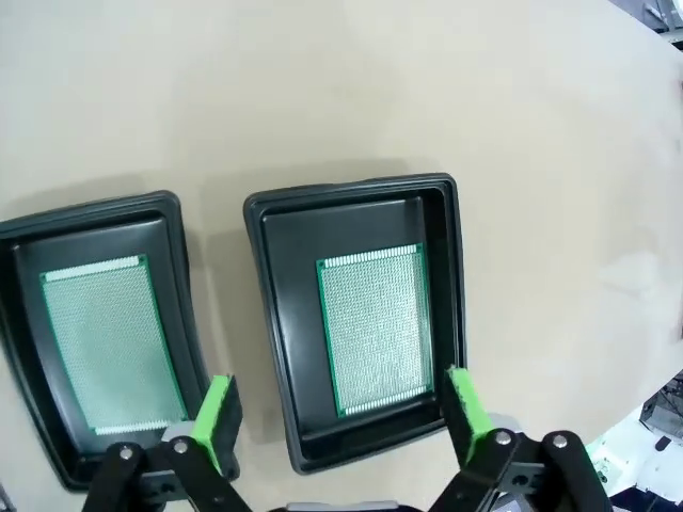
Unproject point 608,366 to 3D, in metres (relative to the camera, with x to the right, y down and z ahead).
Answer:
(0.332, 0.131, 0.387)

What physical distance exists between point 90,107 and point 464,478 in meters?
0.26

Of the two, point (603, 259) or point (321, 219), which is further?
point (603, 259)

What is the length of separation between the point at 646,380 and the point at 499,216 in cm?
42.7

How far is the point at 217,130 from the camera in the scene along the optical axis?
0.22 meters

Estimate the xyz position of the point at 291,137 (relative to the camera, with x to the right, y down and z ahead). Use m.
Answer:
(-0.032, -0.079, 0.235)

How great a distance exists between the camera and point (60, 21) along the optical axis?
17.0 cm

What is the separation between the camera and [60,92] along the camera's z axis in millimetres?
181

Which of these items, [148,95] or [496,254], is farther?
[496,254]

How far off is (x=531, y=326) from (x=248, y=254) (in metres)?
0.26

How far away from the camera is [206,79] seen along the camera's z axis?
0.697ft

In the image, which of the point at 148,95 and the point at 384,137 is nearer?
the point at 148,95

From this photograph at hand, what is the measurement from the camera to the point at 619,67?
1.115 feet

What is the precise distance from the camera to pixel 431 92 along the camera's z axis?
0.26 m

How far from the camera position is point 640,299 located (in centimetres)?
39.6

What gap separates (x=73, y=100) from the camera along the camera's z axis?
185 millimetres

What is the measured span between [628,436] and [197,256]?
0.84m

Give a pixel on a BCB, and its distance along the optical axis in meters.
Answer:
(376, 325), 0.272 meters
